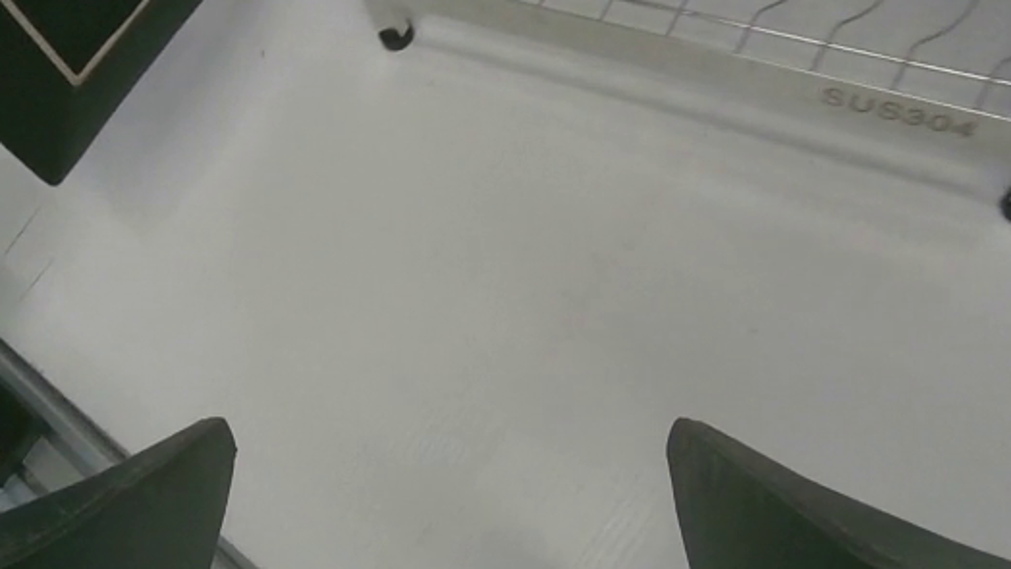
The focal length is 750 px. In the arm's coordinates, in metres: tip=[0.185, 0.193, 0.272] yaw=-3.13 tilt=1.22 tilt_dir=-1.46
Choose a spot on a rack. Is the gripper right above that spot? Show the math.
Rack: at (894, 6)
Where the gripper would land: (576, 541)
Gap right in the picture: about 0.193 m
Gap up in the picture: about 0.284 m
Picture right, in the arm's axes = (cos(yaw), sin(yaw)) = (cos(-3.13), sin(-3.13)) = (-1.000, -0.012)
Picture up, in the arm's axes = (-sin(yaw), cos(yaw)) = (0.012, -1.000)
Move = gap right * picture right + gap up * picture up = 0.193 * (-1.000, -0.012) + 0.284 * (0.012, -1.000) = (-0.190, -0.286) m
New position = tip + move = (0.185, 0.193) + (-0.190, -0.286) = (-0.005, -0.093) m
Length of the move = sqrt((-0.190)^2 + (-0.286)^2) = 0.343 m
Lined up (within 0.02 m)? 0.343 >= 0.02, so no
